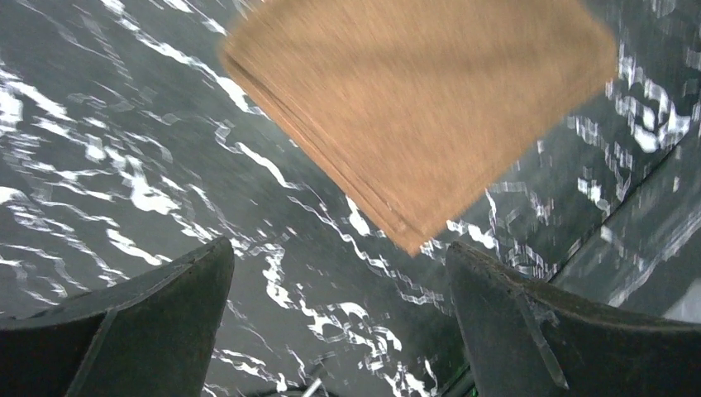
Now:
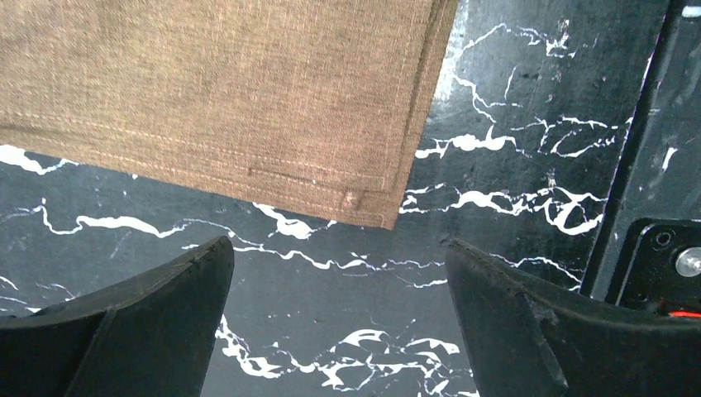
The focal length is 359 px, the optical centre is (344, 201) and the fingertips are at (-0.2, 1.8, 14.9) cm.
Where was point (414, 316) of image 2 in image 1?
[390, 313]
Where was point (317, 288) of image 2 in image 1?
[348, 265]
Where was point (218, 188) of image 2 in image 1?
[336, 179]
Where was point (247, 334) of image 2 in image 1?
[287, 269]
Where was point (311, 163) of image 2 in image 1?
[395, 198]
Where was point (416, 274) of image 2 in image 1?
[406, 289]
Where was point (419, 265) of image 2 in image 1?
[411, 287]
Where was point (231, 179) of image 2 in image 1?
[347, 179]
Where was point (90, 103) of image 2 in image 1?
[306, 96]
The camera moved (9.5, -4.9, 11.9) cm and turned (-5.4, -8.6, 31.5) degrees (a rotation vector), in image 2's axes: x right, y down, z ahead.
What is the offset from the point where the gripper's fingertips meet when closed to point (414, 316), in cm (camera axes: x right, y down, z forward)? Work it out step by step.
In image 1: (390, 313)
Lens distortion: small
With the camera's turn undone = (390, 313) rotated by (5.4, 8.6, -31.5) degrees = (487, 227)
Parallax in y = 227 − 316 = -89 px
Pixels from centre = 227 − 201 = 26 px
Depth = (focal length × move down − pixels from centre × move ahead) ÷ parallax = (359 × (-4.9) − 26 × 11.9) ÷ (-89) = (-1759.1 − 309.4) ÷ (-89) = -2068.5 ÷ (-89) = 23.2 cm
Right of the camera = (x − centre x) × depth ÷ focal length = (414 − 344) × 23.2 ÷ 359 = 4.5 cm
Down from the camera = (y − centre y) × depth ÷ focal length = (316 − 201) × 23.2 ÷ 359 = 7.4 cm
Offset = (right, down, depth) − fingertips = (4.5, 7.4, 23.2) − (-0.2, 1.8, 14.9) = (4.7, 5.6, 8.3) cm
Between the fingers? no
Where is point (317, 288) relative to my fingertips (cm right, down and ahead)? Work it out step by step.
In image 1: (348, 265)
Lens distortion: small
With the camera's turn undone = (348, 265) rotated by (5.4, 8.6, -31.5) degrees = (424, 207)
Parallax in x = 424 − 317 = 107 px
Pixels from centre = 424 − 344 = 80 px
Depth = (focal length × move right − pixels from centre × move ahead) ÷ parallax = (359 × 9.5 − 80 × 11.9) ÷ 107 = (3410.5 − 952) ÷ 107 = 2458.5 ÷ 107 = 23.0 cm
Right of the camera = (x − centre x) × depth ÷ focal length = (317 − 344) × 23.0 ÷ 359 = -1.7 cm
Down from the camera = (y − centre y) × depth ÷ focal length = (288 − 201) × 23.0 ÷ 359 = 5.6 cm
Offset = (right, down, depth) − fingertips = (-1.7, 5.6, 23.0) − (-0.2, 1.8, 14.9) = (-1.5, 3.8, 8.1) cm
Between the fingers? no
